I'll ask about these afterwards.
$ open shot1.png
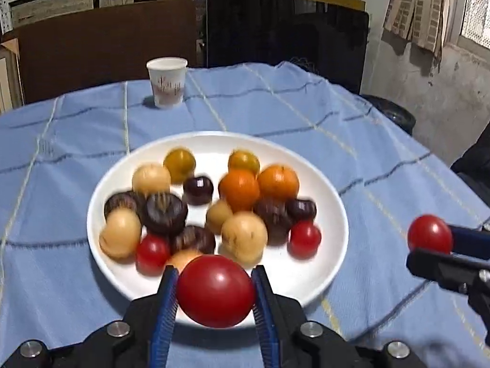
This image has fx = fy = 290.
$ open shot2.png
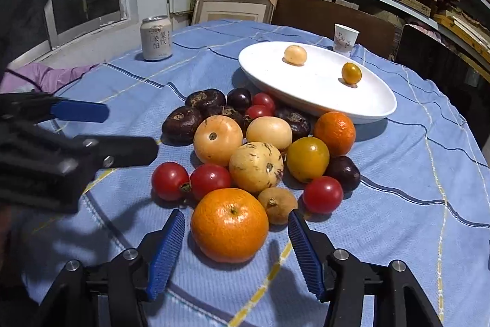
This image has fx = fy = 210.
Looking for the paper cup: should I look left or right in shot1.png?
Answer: Left.
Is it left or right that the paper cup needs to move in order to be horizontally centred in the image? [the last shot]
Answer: Left.
